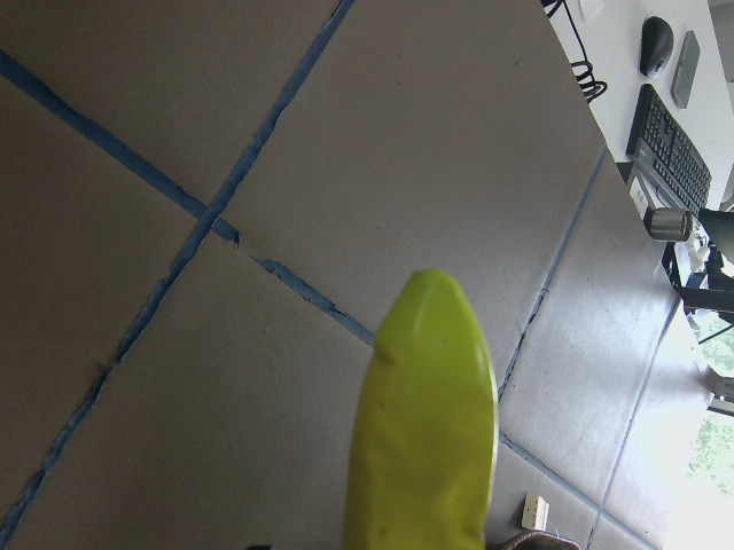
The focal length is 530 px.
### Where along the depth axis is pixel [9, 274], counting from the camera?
It's about 271 mm away.

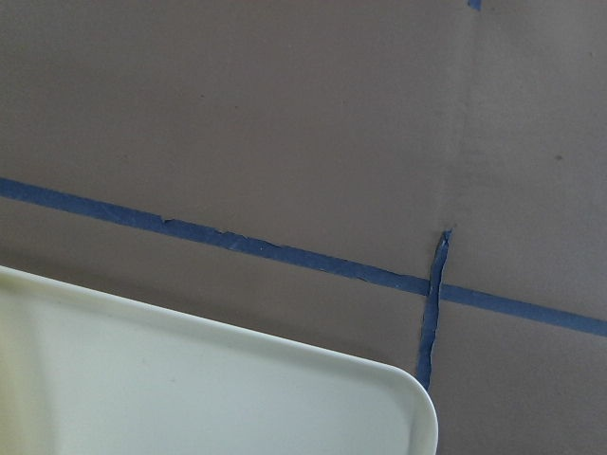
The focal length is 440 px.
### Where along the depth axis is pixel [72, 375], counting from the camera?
It's about 225 mm away.

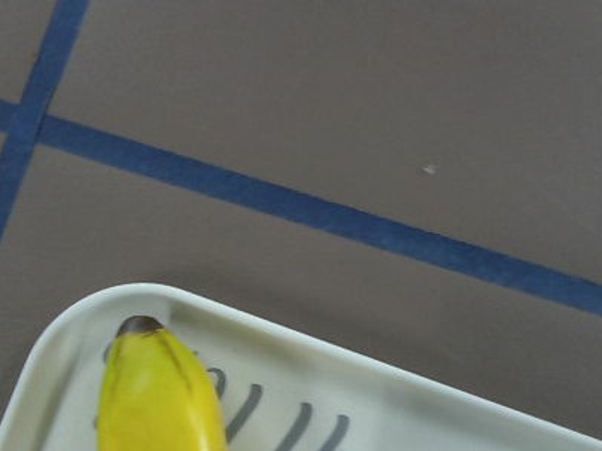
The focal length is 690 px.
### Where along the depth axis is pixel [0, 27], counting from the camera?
It's about 227 mm away.

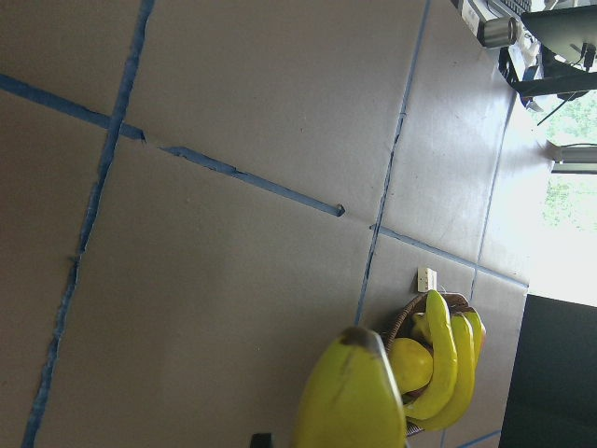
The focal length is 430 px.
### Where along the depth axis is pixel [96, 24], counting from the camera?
It's about 326 mm away.

